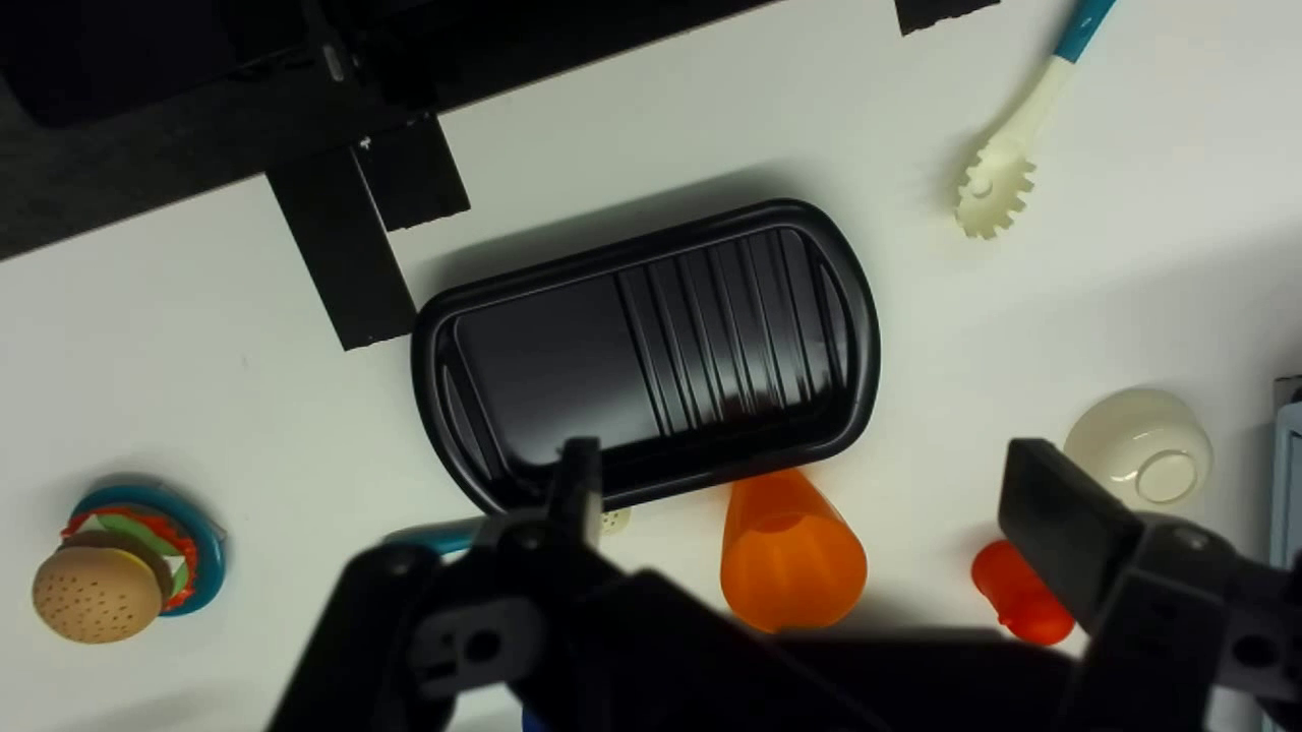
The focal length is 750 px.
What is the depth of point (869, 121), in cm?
38.9
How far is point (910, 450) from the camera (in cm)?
46.2
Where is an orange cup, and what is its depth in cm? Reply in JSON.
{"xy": [793, 572], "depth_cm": 44.2}
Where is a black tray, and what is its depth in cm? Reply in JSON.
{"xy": [679, 344], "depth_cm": 43.1}
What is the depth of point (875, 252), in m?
0.415
